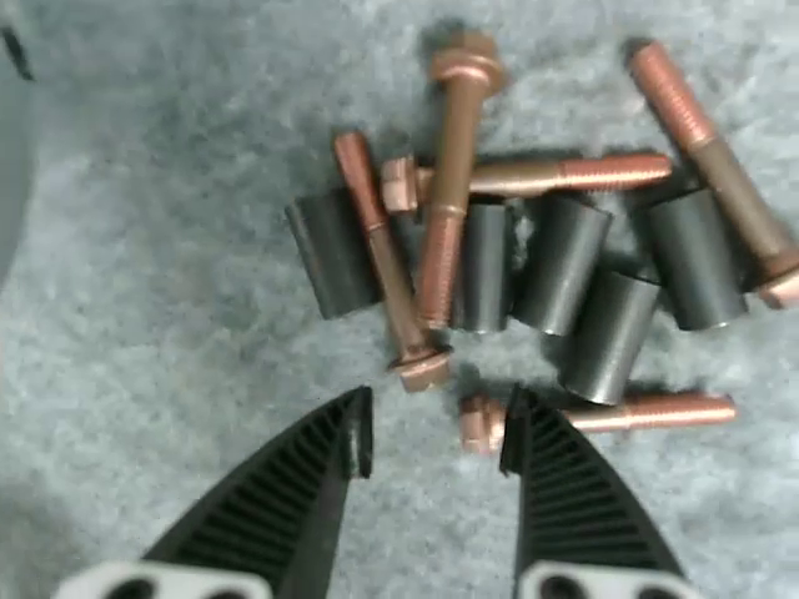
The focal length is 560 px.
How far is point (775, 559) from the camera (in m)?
0.162
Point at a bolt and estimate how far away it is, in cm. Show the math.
Position in the image: (422, 362)
Opposite edges: (334, 142), (430, 386)
Size in the image = sqrt((430 - 334)^2 + (386 - 142)^2) = 262 px
Real size ≈ 7.3 cm
Distance = focal length * real size / size in the image = 560 * 7.3 / 262 = 15.6 cm
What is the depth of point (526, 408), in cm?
11.6
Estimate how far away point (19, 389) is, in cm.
19.0
